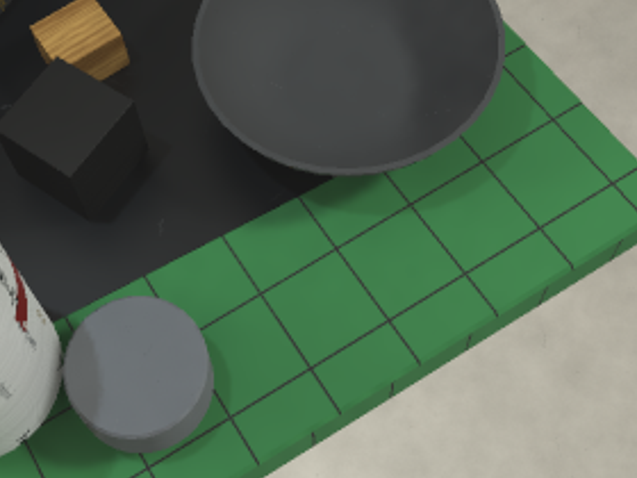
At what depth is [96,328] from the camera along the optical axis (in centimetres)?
46.1

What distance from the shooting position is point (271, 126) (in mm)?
521

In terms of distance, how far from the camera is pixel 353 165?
50.2 cm

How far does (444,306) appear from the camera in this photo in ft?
1.618

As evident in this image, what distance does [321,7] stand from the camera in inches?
21.70

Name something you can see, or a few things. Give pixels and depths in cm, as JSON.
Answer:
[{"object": "cylinder", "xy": [139, 374], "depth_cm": 45.3}, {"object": "bowl", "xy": [349, 46], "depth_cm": 54.5}, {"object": "block", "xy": [83, 39], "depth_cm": 52.3}]
